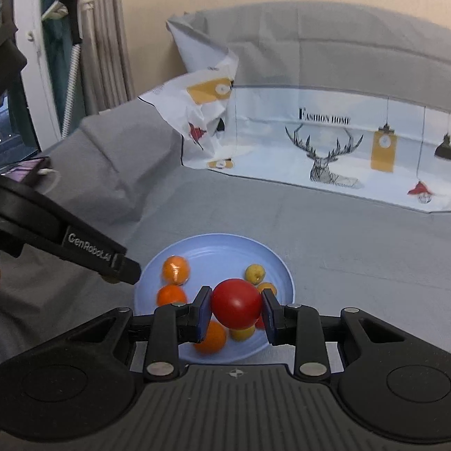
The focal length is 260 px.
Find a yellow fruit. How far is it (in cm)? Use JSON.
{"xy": [240, 335], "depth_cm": 26.5}
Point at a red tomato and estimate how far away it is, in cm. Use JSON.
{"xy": [236, 301], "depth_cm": 12.3}
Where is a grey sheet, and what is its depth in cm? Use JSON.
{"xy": [439, 276], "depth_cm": 31.8}
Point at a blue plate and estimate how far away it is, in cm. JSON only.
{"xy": [217, 257], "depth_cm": 36.6}
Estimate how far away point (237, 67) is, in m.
0.56
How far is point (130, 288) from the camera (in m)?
0.33
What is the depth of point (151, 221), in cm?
45.3
